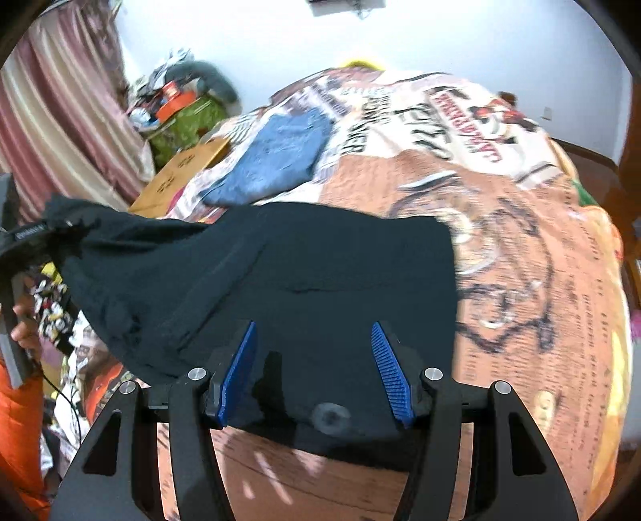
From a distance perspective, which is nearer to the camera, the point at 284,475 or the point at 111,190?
the point at 284,475

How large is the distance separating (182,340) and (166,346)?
0.048 ft

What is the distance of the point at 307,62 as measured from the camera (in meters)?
1.122

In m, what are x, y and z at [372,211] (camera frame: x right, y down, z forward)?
(0.067, -0.064, 0.273)

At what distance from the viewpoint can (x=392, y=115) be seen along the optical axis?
0.463 m

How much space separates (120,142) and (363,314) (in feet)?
6.277

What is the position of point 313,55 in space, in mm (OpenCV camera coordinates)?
(-1, -1257, 1078)

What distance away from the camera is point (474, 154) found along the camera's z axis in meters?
0.295

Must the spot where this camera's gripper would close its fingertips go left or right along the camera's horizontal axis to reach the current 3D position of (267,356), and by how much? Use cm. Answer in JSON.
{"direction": "left", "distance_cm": 3.1}

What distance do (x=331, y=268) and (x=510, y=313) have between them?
0.160 metres

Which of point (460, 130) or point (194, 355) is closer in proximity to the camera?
point (194, 355)

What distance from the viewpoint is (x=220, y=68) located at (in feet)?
3.944

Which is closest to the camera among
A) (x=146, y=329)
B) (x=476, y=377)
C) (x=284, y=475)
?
(x=284, y=475)

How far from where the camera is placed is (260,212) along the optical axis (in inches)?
10.72

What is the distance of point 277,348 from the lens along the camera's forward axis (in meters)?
0.154

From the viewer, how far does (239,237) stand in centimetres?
24.6

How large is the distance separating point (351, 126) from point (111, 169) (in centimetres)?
167.3

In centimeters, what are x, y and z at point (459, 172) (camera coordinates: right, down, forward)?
(20.1, -13.1, 28.0)

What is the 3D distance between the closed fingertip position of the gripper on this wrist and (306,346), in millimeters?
28

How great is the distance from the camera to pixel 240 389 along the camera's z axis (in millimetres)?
81

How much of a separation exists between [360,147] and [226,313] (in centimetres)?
31.8

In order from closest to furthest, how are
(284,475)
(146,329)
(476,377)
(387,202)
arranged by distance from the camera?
(284,475) → (476,377) → (146,329) → (387,202)

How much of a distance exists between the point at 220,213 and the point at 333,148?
0.244 metres

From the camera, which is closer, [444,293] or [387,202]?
[444,293]

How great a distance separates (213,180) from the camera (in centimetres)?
48.4

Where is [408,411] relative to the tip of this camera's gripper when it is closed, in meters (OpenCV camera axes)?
(0.028, 0.007, -0.068)

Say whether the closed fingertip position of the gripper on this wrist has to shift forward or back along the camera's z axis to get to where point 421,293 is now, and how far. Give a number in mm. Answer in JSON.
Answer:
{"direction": "forward", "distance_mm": 44}
